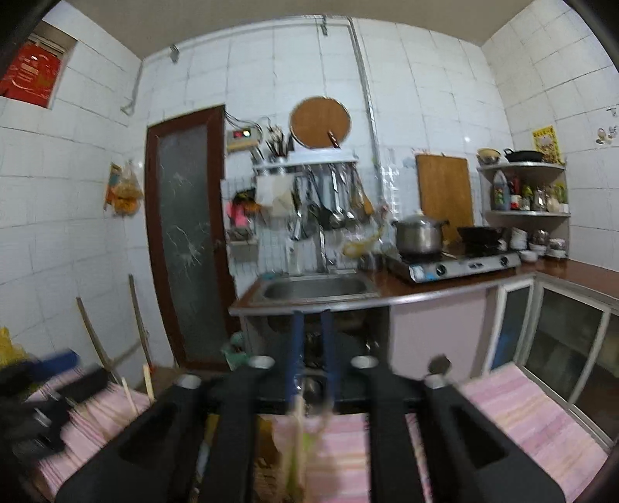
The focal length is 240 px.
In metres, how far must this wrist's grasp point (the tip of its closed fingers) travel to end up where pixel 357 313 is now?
0.882

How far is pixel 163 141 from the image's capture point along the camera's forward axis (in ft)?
4.308

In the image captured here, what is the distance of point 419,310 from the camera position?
2.912 ft

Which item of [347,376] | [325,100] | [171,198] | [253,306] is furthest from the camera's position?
[171,198]

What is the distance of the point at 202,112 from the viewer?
1.275m

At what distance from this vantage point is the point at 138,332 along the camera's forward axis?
1409 millimetres

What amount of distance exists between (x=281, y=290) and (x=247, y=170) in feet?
2.473

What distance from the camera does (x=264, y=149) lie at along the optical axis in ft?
4.252

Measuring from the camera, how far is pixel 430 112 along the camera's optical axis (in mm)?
1280

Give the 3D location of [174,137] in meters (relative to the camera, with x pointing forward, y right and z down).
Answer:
(1.313, -0.936, -0.801)

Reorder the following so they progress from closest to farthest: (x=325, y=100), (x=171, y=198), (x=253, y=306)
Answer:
(x=253, y=306) < (x=325, y=100) < (x=171, y=198)

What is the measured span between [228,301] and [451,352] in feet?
4.382

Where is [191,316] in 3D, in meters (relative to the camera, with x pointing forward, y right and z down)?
(1.501, -0.838, 0.444)

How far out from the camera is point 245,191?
49.47 inches

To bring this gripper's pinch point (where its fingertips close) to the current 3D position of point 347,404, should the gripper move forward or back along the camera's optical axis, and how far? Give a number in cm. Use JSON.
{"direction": "back", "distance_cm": 6.8}

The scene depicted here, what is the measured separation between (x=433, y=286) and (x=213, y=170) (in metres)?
1.364

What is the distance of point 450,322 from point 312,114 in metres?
1.360

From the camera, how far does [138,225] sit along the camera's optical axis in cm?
138.4

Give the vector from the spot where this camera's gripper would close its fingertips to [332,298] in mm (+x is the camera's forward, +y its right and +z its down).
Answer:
(771, 83, 135)

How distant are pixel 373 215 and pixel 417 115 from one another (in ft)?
2.589

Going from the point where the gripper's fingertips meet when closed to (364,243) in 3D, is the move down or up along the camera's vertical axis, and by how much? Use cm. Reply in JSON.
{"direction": "up", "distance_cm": 9.8}

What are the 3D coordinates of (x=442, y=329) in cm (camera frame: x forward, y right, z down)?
(92.7, 60.0, 34.1)

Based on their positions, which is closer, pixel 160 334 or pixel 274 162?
pixel 274 162

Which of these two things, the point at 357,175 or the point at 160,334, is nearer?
the point at 357,175

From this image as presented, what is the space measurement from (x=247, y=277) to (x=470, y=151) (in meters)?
1.777

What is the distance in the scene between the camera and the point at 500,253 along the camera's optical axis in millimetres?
957
